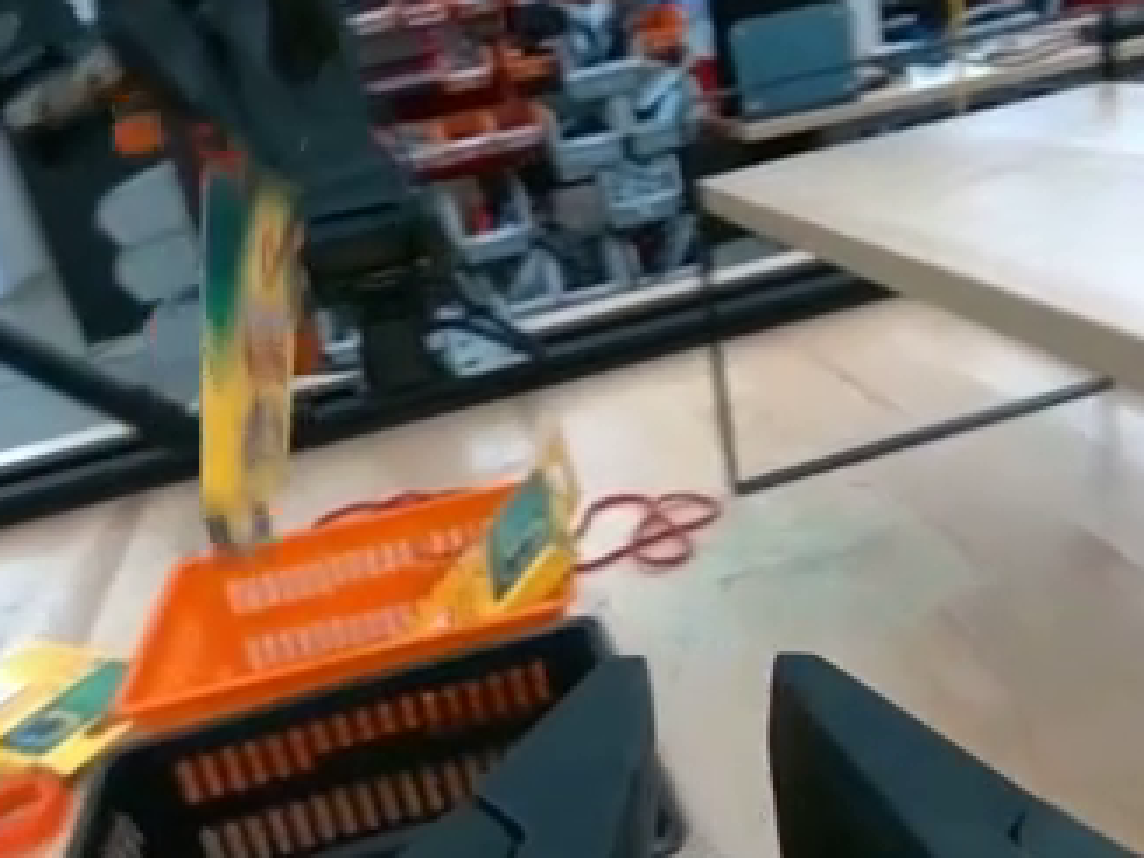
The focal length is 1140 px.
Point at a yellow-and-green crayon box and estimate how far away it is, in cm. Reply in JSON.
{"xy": [253, 236], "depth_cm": 36.5}
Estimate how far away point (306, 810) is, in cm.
35.4
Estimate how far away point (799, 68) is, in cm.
222.1
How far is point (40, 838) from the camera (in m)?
0.402
